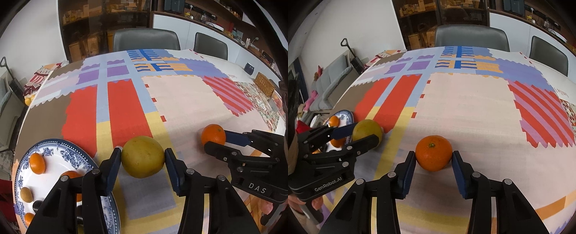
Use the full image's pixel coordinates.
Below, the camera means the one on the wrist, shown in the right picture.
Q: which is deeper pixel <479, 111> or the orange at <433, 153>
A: Pixel <479, 111>
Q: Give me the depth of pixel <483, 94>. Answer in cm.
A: 19.6 cm
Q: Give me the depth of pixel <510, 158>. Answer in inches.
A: 4.8 in
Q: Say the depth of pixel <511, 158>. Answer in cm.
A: 11.9 cm
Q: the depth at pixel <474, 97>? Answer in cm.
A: 19.5 cm
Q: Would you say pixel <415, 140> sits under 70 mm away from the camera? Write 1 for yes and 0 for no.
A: 0
